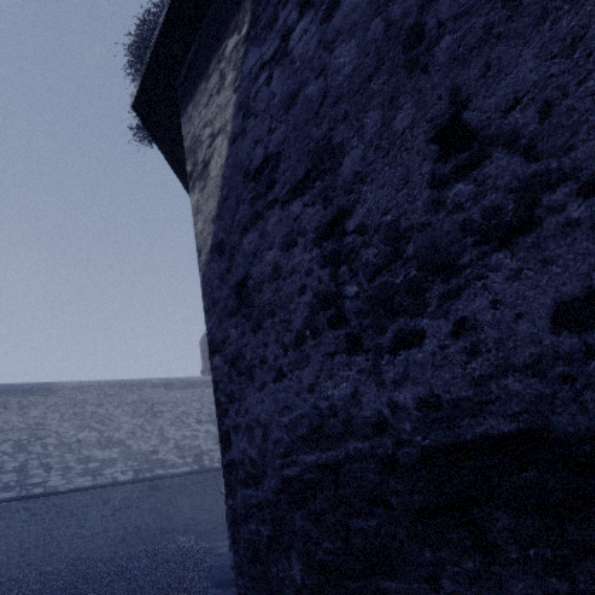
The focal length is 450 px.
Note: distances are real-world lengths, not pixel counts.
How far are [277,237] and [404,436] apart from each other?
1798 millimetres

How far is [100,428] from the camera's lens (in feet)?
77.3

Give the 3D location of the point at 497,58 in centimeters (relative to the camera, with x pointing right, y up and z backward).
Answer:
(91, 111, -221)

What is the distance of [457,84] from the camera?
2.37m

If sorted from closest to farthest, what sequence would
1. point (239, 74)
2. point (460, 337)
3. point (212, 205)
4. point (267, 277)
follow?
point (460, 337), point (267, 277), point (239, 74), point (212, 205)

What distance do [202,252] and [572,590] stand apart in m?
3.95

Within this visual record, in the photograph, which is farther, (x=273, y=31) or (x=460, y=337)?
(x=273, y=31)

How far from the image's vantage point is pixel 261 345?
12.4 ft

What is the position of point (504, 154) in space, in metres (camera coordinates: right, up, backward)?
(0.92, 0.65, -2.18)

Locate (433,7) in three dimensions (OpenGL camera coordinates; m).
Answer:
(0.72, 1.56, -2.51)

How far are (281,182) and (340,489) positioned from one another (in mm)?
2271

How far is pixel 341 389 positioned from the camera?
9.78 ft

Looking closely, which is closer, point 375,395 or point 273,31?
point 375,395

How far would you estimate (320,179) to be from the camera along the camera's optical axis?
10.6 feet

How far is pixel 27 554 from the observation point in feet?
58.1

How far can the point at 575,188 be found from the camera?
1957mm

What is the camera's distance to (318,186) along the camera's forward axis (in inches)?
128

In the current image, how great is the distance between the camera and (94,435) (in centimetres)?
2291

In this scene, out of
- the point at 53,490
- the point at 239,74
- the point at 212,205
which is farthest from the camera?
the point at 53,490

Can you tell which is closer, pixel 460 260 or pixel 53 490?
pixel 460 260

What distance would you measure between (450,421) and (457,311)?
0.54 metres

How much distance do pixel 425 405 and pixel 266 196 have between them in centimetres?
217

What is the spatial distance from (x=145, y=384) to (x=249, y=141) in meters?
27.9
